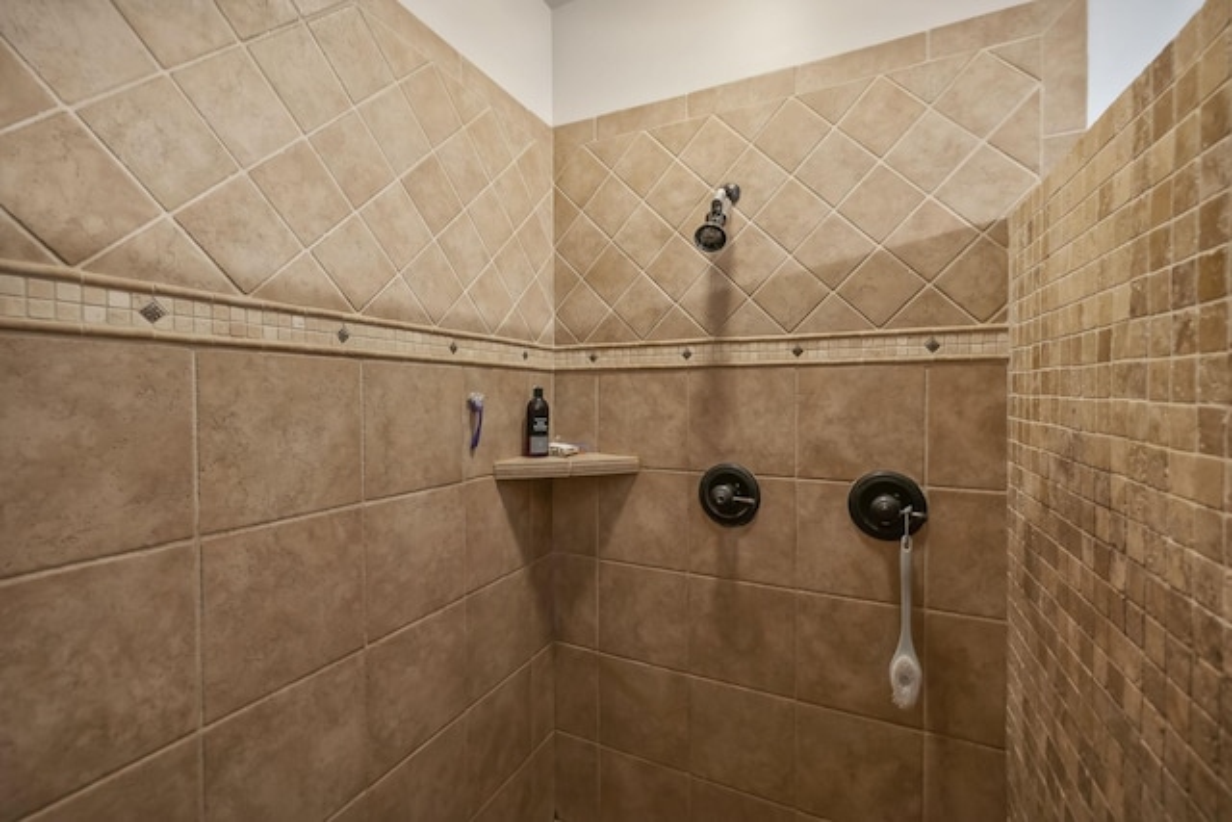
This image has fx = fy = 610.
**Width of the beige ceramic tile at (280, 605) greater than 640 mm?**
No.

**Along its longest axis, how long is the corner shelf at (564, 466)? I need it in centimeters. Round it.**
About 39 cm.

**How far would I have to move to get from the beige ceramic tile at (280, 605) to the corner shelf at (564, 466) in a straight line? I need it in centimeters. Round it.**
About 72 cm.

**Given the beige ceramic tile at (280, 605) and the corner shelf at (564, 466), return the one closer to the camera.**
The beige ceramic tile.

